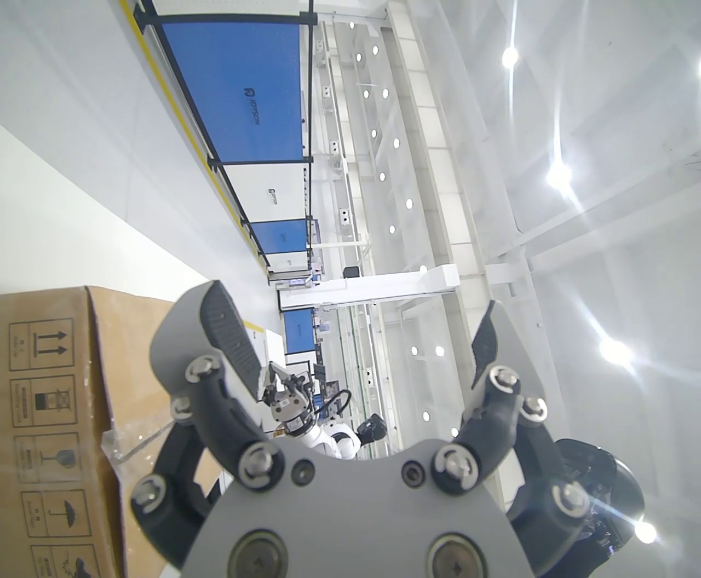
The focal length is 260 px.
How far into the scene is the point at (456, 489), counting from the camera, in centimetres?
5.5
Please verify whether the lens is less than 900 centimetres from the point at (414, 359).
yes
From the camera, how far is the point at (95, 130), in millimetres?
1186
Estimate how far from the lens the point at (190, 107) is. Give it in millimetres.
2182
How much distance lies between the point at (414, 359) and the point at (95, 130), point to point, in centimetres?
703.8
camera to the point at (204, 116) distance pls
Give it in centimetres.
227.8
